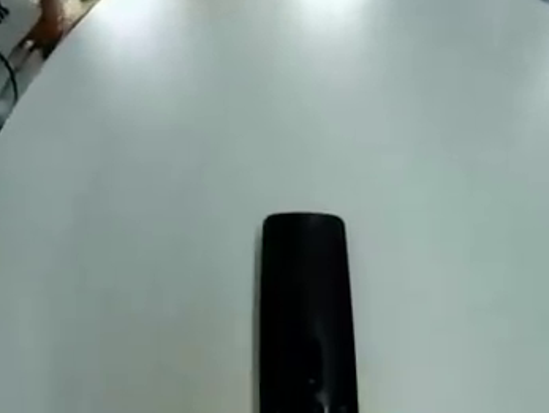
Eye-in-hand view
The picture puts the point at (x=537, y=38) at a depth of 314 mm.
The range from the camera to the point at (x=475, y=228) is 156 mm.
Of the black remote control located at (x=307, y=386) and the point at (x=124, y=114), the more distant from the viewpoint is the point at (x=124, y=114).
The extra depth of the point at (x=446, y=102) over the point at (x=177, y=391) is 92 mm.
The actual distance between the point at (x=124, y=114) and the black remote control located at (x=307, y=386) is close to 216 mm.
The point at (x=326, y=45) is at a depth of 256 mm.
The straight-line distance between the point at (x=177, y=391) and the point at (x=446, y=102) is 245 mm.
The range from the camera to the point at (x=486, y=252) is 148 mm.
